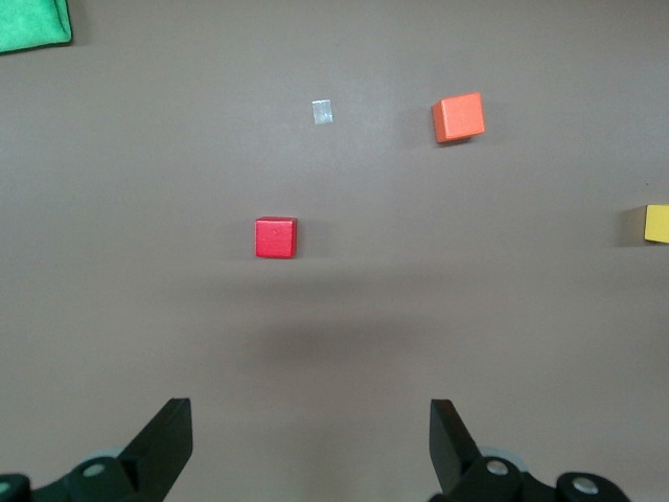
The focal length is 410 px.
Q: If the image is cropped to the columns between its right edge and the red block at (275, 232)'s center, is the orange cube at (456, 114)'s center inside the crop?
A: Yes
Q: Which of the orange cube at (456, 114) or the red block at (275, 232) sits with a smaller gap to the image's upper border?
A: The orange cube
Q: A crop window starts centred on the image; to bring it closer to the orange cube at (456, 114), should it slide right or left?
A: Right
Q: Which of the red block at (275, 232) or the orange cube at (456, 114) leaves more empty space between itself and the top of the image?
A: The red block
